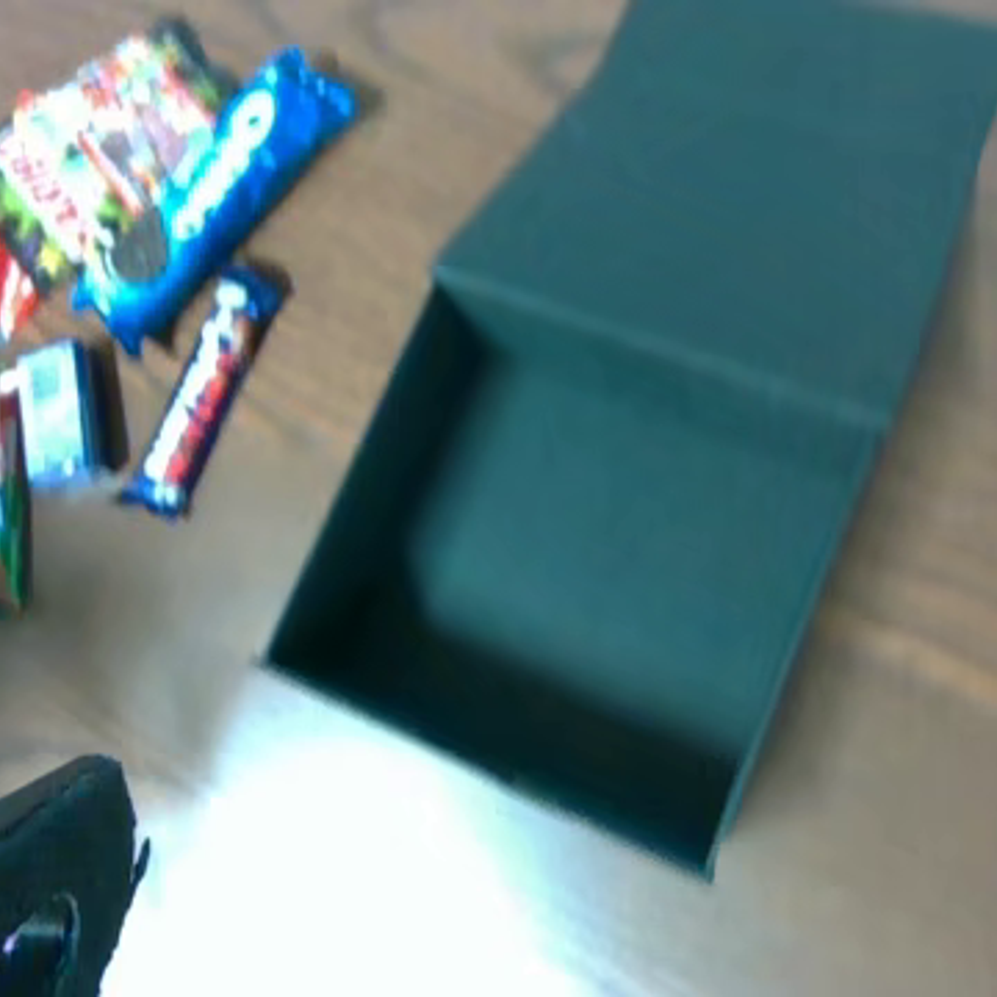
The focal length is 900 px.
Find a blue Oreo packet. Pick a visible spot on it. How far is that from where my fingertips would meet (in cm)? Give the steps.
Where the fingertips would meet: at (554, 823), depth ≈ 9.5 cm
Blue Oreo packet: at (297, 106), depth ≈ 47.4 cm
Forward = object depth - fingertip depth = 47.4 - 9.5 = 37.9 cm
Right of the fingertips ≈ -13.7 cm
Down from the fingertips ≈ -24.0 cm
Straight-line distance = √(forward² + right² + down²) = √(37.9² + (-13.7)² + (-24.0)²) = 46.9 cm
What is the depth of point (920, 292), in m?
0.373
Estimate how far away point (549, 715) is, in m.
0.414
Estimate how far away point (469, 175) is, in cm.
48.5
